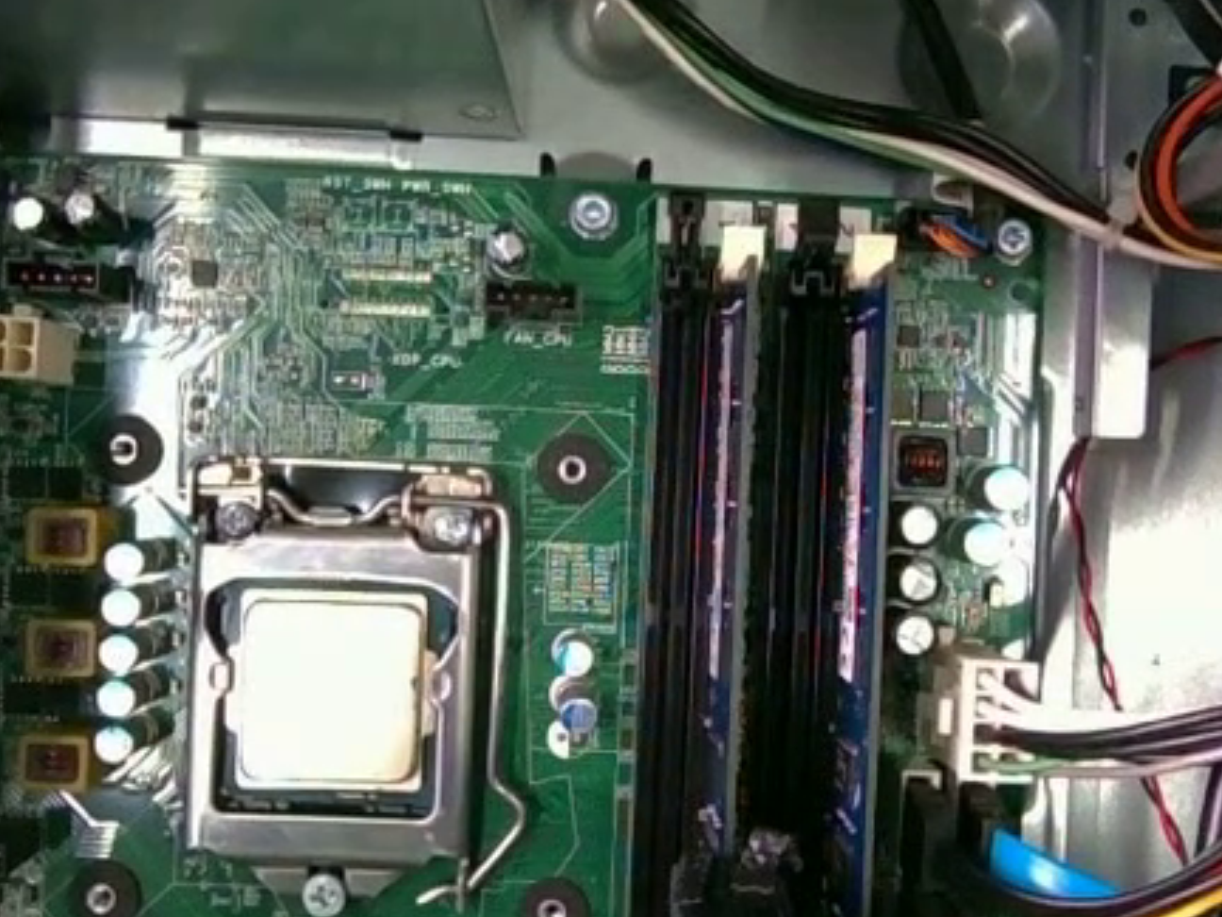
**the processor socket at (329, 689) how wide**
3.1cm

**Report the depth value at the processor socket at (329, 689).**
18.3cm

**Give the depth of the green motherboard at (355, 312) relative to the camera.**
19.0cm

